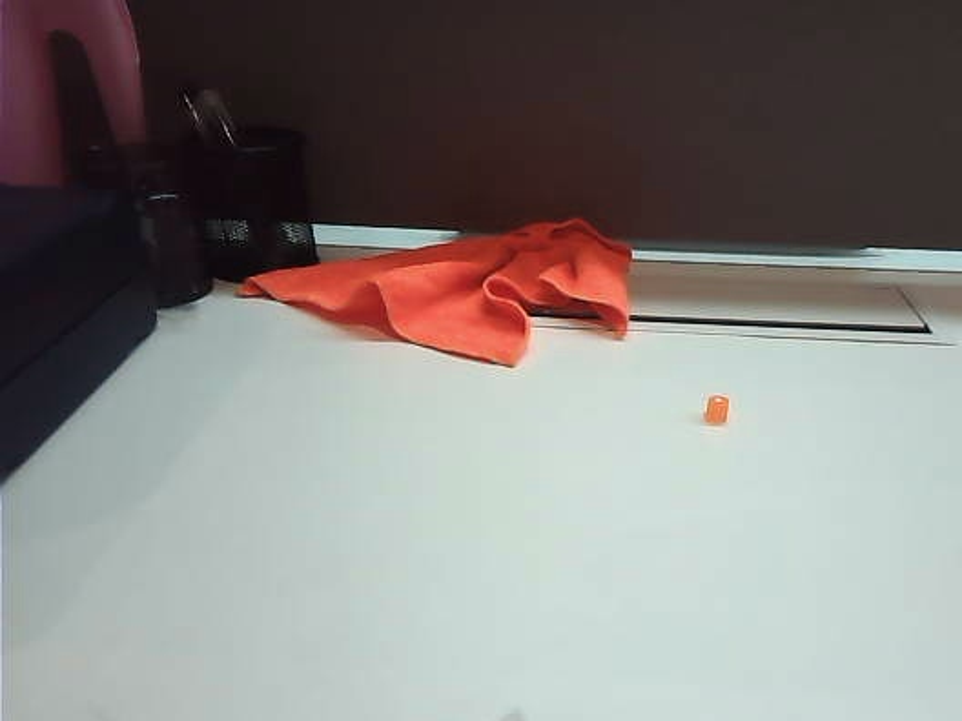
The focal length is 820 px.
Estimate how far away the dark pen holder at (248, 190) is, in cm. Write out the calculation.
True size ~ 10.5 cm
Edge pixels: (240, 132), (257, 271)
Size in pixels = sqrt((257 - 240)**2 + (271 - 132)**2) = 140 px
Depth = focal length * true size / size in pixels = 820 * 10.5 / 140 = 61.5 cm
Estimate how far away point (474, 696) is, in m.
0.292
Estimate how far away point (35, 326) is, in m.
0.413
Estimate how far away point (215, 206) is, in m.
0.607
